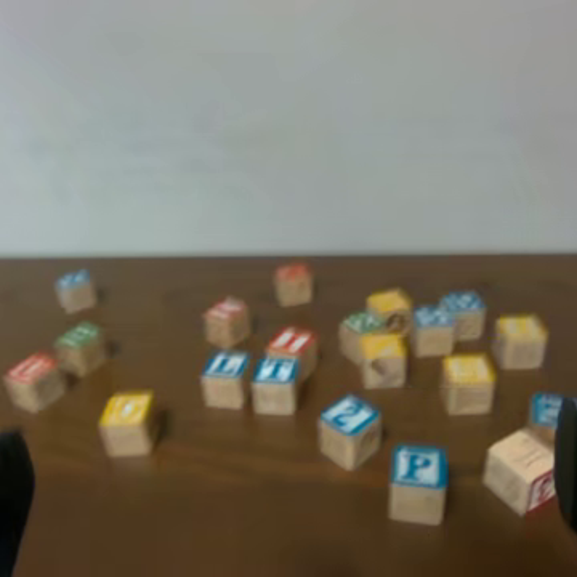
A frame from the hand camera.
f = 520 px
<question>what side of the yellow-faced cube seen at column 467, row 383 is the gripper on, horizontally speaking, in this image?</question>
<answer>left</answer>
<question>Assume the gripper stays where it is. Does the picture cube seen at column 521, row 459 need to move right to align with it?</question>
<answer>Nope.</answer>
<question>Is the red-faced cube seen at column 292, row 345 to the right of the yellow-faced cube seen at column 467, row 383 or to the left of it, in the image?</question>
<answer>left</answer>
<question>which way does the picture cube seen at column 521, row 459 move in the image to get to the red-faced cube seen at column 292, row 345, up or down?</question>
<answer>up</answer>
